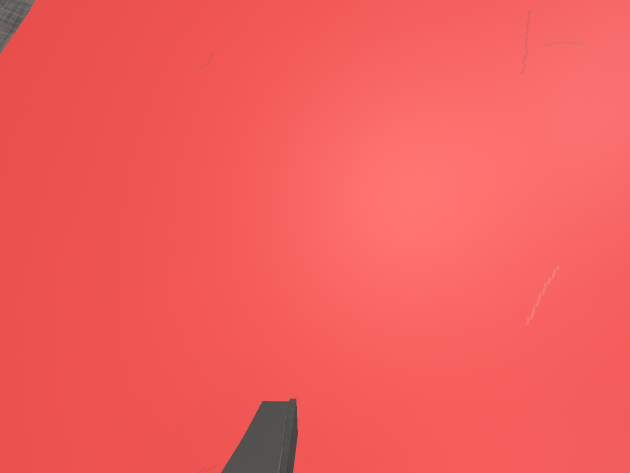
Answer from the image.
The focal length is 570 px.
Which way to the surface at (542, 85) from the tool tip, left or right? Right
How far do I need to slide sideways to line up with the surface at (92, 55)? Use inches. Left 4.1 in
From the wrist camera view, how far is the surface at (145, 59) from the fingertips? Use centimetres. Approximately 12.9 cm
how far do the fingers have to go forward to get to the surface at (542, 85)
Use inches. Approximately 2.9 in
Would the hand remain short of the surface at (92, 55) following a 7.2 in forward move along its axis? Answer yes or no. No
